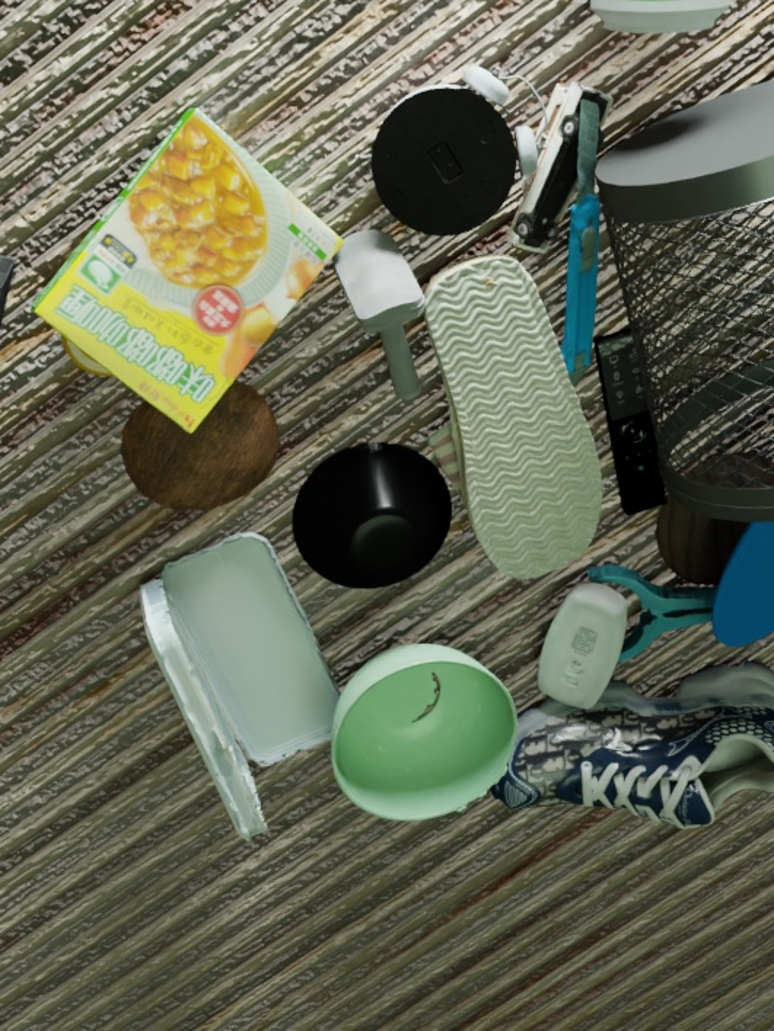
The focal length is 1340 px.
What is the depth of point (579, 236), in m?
0.921
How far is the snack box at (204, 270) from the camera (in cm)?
87.9
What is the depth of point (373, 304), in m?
0.904
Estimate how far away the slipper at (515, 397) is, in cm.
97.6
